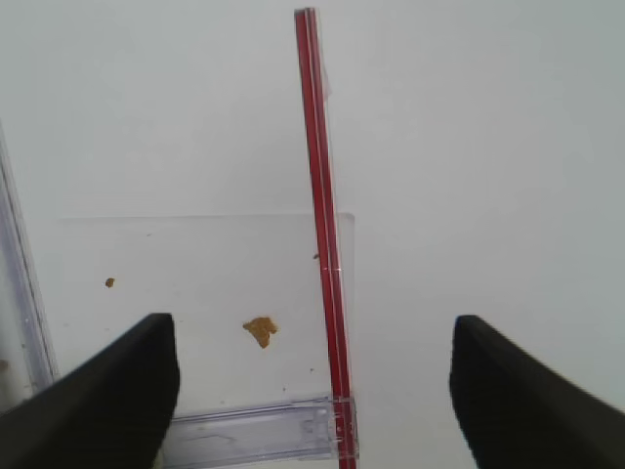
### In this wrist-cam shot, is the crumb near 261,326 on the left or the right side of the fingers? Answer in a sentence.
With the gripper as reference, the crumb near 261,326 sits to the left.

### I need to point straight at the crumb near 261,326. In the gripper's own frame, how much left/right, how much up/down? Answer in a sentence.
Aligning the claw with the crumb near 261,326 in gripper coordinates takes 2.9 cm to the left and 7.9 cm down.

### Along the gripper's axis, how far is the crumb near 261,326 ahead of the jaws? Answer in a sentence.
Along where the gripper points, the separation between its tips and the crumb near 261,326 is 12.7 cm.

